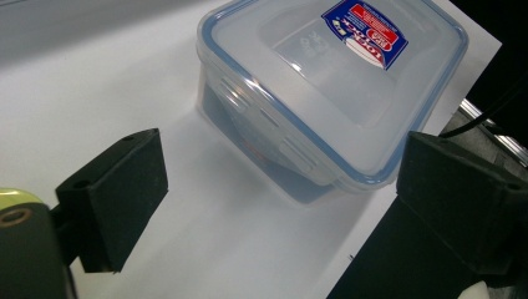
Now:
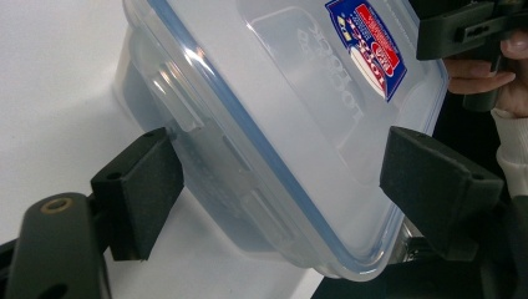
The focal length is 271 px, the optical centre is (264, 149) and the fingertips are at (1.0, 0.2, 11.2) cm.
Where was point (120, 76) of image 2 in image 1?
[200, 96]
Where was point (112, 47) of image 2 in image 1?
[192, 81]
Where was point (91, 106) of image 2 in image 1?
[185, 119]
